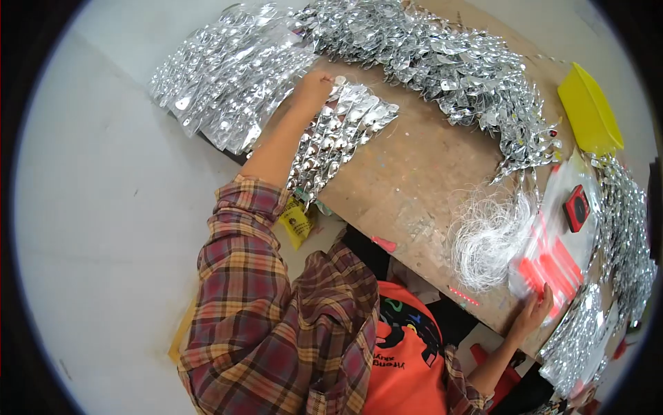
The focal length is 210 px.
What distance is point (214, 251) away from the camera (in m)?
0.204

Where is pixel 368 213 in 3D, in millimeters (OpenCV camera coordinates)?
(53, 6, 399)

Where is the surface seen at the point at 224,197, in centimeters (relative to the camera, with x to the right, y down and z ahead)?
(-15.3, -1.7, 25.0)

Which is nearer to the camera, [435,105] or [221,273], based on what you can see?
[221,273]

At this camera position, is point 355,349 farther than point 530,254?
No

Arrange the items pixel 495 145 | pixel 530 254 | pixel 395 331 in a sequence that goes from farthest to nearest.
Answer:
pixel 495 145
pixel 530 254
pixel 395 331

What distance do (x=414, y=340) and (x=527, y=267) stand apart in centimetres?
30.6

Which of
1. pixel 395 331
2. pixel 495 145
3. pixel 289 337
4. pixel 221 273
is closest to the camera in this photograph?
pixel 289 337

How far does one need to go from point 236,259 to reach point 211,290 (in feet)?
0.142

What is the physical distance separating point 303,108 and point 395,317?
1.251ft

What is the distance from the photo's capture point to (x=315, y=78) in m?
0.337

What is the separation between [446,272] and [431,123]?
0.325 meters

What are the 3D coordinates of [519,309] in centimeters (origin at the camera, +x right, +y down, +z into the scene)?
(41.0, 22.8, 31.2)

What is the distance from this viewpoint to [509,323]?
12.26 inches

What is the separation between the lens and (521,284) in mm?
317

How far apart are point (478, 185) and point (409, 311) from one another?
0.974 ft

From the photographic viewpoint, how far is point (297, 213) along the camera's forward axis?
1.012m

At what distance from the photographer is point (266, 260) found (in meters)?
0.221

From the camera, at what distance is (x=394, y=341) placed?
0.243 meters

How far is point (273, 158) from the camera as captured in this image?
0.303 m

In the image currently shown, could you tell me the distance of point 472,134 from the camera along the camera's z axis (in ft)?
1.312

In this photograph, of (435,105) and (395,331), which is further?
(435,105)

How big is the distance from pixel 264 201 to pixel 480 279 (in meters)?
0.417
